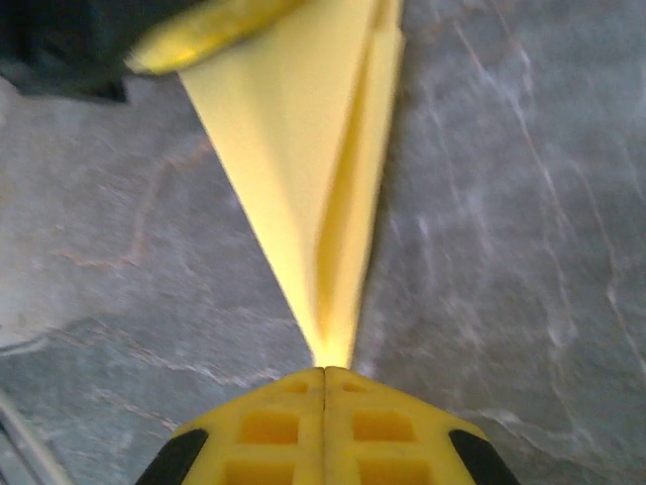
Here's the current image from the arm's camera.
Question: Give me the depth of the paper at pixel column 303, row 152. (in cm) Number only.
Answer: 10.7

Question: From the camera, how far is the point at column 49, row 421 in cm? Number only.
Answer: 22.2

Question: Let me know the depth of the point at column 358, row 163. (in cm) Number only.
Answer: 9.7

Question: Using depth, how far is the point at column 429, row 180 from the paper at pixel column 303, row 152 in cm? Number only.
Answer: 3.5

